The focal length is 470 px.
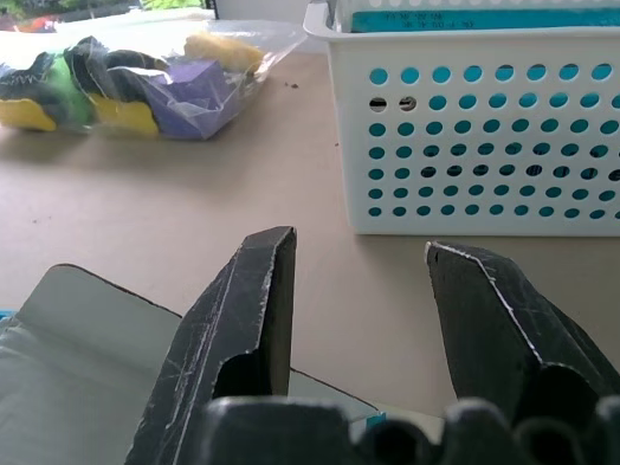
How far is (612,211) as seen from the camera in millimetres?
239

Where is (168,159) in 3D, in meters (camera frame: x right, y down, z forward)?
(-0.110, -0.058, 0.371)

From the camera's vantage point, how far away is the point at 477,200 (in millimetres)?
245

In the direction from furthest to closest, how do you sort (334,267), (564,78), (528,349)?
(334,267)
(564,78)
(528,349)

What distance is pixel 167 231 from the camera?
0.306 m

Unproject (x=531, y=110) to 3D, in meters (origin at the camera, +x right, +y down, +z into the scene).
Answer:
(0.098, -0.054, 0.202)

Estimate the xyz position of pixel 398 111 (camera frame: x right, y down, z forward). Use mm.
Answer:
(40, -55, 210)

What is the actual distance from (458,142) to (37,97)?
35.5 centimetres

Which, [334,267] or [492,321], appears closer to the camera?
[492,321]

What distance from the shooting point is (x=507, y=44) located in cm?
17.7

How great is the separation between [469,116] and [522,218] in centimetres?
7.6

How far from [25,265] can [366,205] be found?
0.698ft

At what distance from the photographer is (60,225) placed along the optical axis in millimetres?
321

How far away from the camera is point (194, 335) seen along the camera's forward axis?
0.220 feet

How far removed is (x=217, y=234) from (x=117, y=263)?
6.1 cm

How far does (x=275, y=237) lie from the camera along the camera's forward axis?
0.285 ft

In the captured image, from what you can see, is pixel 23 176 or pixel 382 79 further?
pixel 23 176

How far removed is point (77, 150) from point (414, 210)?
0.290 metres

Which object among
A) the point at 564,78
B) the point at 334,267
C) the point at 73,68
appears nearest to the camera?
the point at 564,78

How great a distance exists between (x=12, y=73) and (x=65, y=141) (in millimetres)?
65

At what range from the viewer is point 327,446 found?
54 mm

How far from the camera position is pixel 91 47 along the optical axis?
373 millimetres

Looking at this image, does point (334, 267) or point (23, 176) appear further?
point (23, 176)
